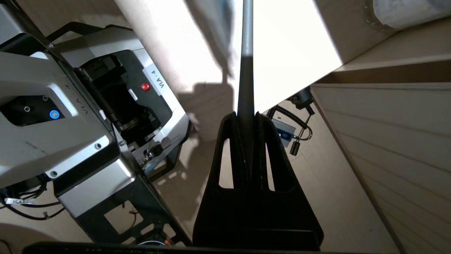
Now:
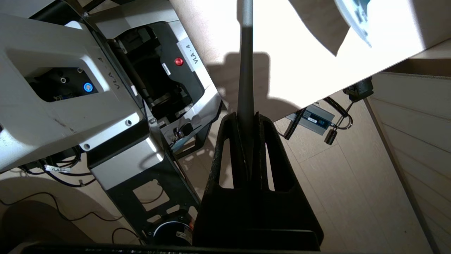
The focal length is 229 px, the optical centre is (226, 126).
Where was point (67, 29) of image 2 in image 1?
[33, 59]
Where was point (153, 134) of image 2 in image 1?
[124, 156]
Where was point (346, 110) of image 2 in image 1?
[305, 122]
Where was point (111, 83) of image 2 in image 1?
[79, 109]
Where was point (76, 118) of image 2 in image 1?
[47, 141]
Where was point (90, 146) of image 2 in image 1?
[57, 174]
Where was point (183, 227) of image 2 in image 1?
[159, 245]
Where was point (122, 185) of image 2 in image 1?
[93, 210]
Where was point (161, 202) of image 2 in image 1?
[134, 223]
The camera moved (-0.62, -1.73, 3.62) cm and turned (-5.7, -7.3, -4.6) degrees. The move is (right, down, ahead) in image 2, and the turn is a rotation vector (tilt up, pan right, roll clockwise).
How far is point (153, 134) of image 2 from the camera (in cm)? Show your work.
In image 1: (124, 156)
Lens distortion: small
With the camera's turn undone = (124, 156) rotated by (5.7, 7.3, 4.6) degrees = (157, 126)
Parallax in y = 126 - 134 = -8 px, too small to triangulate
Estimated depth ≈ 43.3 cm
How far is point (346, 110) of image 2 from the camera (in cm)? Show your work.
In image 1: (305, 122)
Lens distortion: small
With the camera's turn undone = (305, 122) rotated by (5.7, 7.3, 4.6) degrees = (341, 106)
Parallax in x = 341 - 346 = -5 px, too small to triangulate
Estimated depth ≈ 99.3 cm
